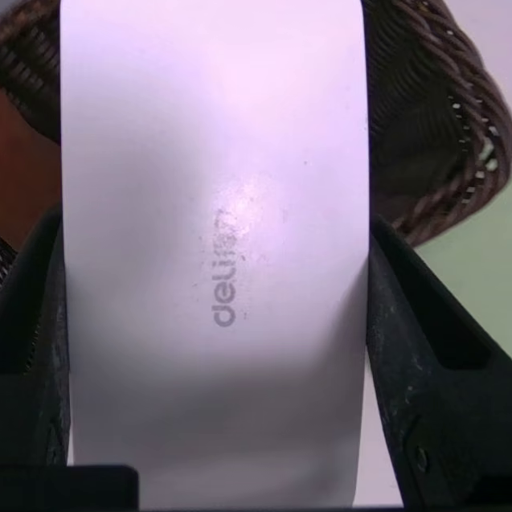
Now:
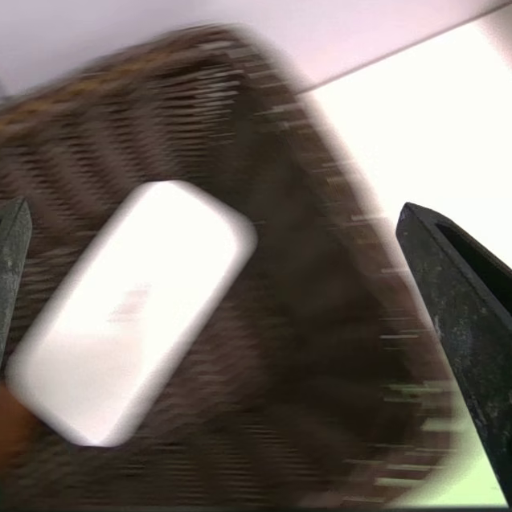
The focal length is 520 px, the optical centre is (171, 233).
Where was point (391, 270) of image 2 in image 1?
[455, 31]
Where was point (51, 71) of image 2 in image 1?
out of view
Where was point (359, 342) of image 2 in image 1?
[431, 113]
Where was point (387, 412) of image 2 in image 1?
[455, 165]
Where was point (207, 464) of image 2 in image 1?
hidden
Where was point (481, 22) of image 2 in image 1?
out of view
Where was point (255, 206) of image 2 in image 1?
hidden
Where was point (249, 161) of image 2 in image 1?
out of view
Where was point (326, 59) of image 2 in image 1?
out of view
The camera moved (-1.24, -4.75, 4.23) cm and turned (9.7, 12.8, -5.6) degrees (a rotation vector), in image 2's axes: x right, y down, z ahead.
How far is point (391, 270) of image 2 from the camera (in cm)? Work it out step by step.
Match in image 1: (455, 31)
Lens distortion: small
With the camera's turn undone = (455, 31) rotated by (-9.7, -12.8, 5.6) degrees = (322, 159)
Parallax in y = 159 - 270 = -111 px
Pixels from centre = 159 - 233 = -74 px
Depth = (focal length * move down - pixels from centre * move ahead) / parallax = (520 * (-4.75) - (-74) * 4.23) / (-111) = (-2470 - (-313.02)) / (-111) = -2156.98 / (-111) = 19.4 cm
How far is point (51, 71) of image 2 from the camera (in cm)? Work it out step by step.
Match in image 1: out of view, so can't triangulate
Depth ≈ 21.7 cm
